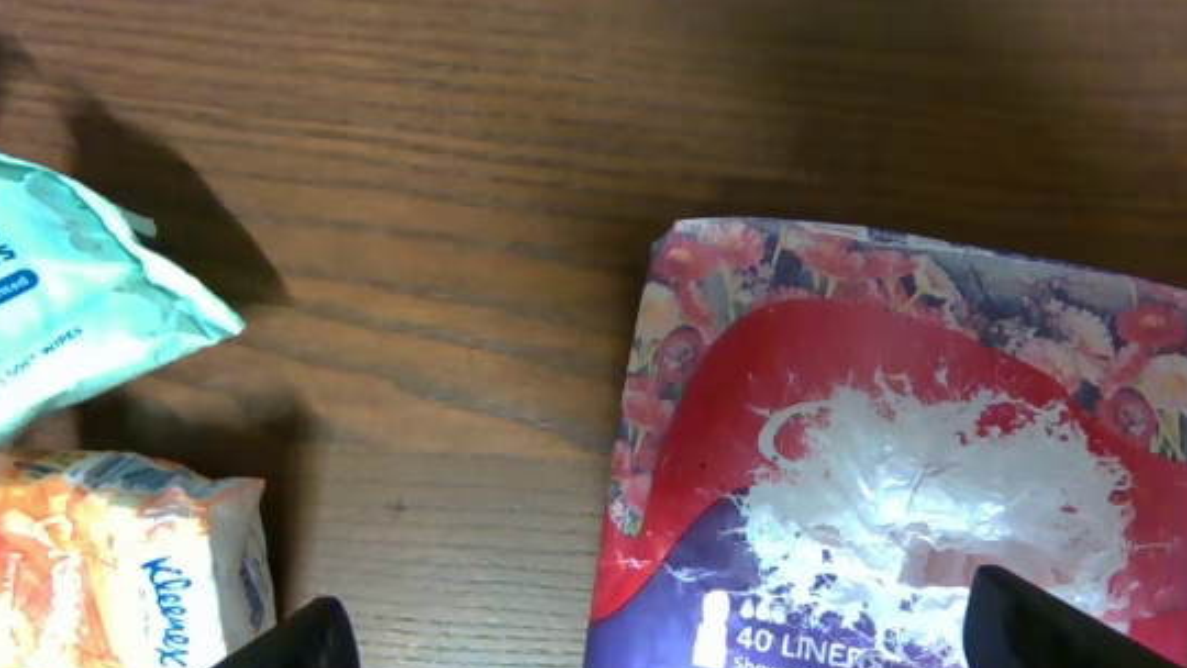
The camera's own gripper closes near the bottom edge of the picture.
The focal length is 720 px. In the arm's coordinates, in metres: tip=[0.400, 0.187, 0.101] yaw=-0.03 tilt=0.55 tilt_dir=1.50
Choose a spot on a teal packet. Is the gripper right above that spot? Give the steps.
Teal packet: at (71, 310)
Where the gripper would land: (632, 584)
Offset right in the picture ≈ -0.136 m
Offset up in the picture ≈ 0.061 m
Picture right, in the arm's axes = (cos(yaw), sin(yaw)) = (cos(-0.03), sin(-0.03)) = (1.000, -0.030)
Picture up, in the arm's axes = (-sin(yaw), cos(yaw)) = (0.030, 1.000)
Move = offset right × picture right + offset up × picture up = -0.136 × (1.000, -0.030) + 0.061 × (0.030, 1.000) = (-0.134, 0.065) m
New position = tip + move = (0.400, 0.187) + (-0.134, 0.065) = (0.266, 0.252) m
Distance to move = √((-0.134)² + 0.065²) = 0.149 m
Lined up (within 0.02 m)? 0.149 ≥ 0.02, so no
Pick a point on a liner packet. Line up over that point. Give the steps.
Liner packet: at (917, 405)
Where the gripper would land: (632, 584)
Offset right in the picture ≈ 0.058 m
Offset up in the picture ≈ 0.038 m
Picture right, in the arm's axes = (cos(yaw), sin(yaw)) = (cos(-0.03), sin(-0.03)) = (1.000, -0.030)
Picture up, in the arm's axes = (-sin(yaw), cos(yaw)) = (0.030, 1.000)
Move = offset right × picture right + offset up × picture up = 0.058 × (1.000, -0.030) + 0.038 × (0.030, 1.000) = (0.059, 0.036) m
New position = tip + move = (0.400, 0.187) + (0.059, 0.036) = (0.459, 0.223) m
Distance to move = √(0.059² + 0.036²) = 0.069 m
Lined up already (within 0.02 m)? 0.069 ≥ 0.02, so no
